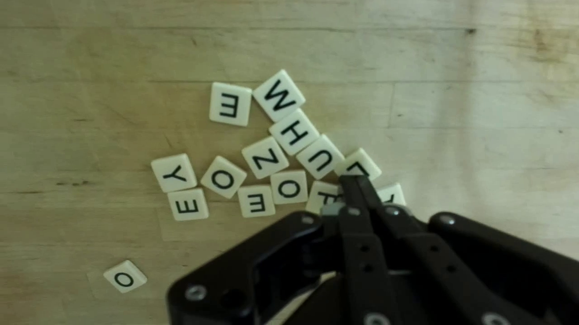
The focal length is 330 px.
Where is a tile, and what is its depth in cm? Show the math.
Location: (280, 98)
Opposite edges: (262, 108), (295, 85)
Size in pixels = √((295 − 262)² + (108 − 85)²) = 40 px
Real size ≈ 1.9 cm
Depth = focal length × real size ÷ size in pixels = 330 × 1.9 ÷ 40 = 15.7 cm
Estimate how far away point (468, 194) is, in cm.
18.4
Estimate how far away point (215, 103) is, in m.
0.156
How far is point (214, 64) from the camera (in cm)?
15.3
